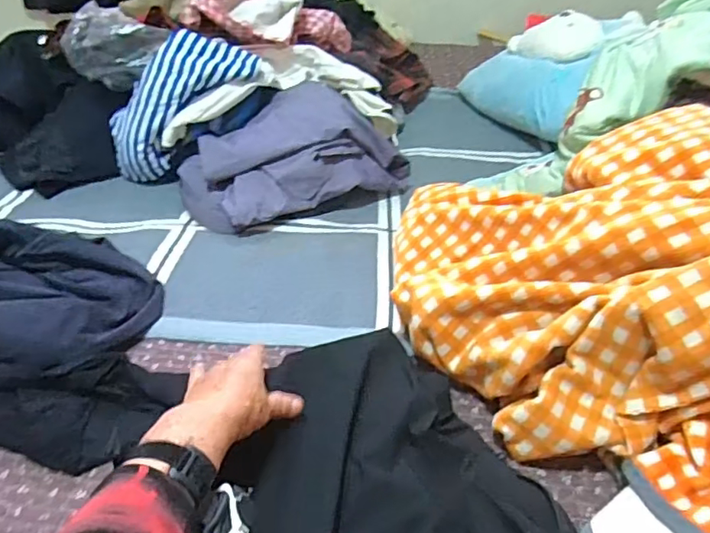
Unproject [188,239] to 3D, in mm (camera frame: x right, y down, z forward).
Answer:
(-261, -42, 864)

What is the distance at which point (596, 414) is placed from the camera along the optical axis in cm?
53.8

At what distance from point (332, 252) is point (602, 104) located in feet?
1.476

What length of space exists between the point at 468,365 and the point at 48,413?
17.43 inches

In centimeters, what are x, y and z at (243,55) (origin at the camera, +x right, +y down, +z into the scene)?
(-19.2, -36.0, 95.5)

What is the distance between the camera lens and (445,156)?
1173 mm

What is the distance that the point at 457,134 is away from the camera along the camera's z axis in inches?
48.41

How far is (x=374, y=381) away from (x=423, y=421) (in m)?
0.076

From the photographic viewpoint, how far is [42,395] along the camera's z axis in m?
0.577

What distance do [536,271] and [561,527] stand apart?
25.3cm

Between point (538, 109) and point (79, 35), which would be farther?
point (538, 109)

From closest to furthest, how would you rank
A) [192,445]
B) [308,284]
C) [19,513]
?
[192,445]
[19,513]
[308,284]

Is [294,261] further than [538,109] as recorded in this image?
No

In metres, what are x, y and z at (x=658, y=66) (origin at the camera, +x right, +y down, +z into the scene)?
(0.422, -0.280, 0.834)

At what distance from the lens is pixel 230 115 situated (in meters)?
0.993

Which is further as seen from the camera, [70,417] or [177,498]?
[70,417]

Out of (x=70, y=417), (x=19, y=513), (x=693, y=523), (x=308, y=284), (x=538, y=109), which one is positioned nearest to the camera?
(x=693, y=523)

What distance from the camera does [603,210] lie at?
23.25 inches

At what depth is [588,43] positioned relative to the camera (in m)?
1.109

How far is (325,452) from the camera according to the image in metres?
0.544

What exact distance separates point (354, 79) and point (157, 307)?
575 mm

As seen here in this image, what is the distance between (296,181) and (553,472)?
0.566 meters

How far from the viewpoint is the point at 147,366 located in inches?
25.21
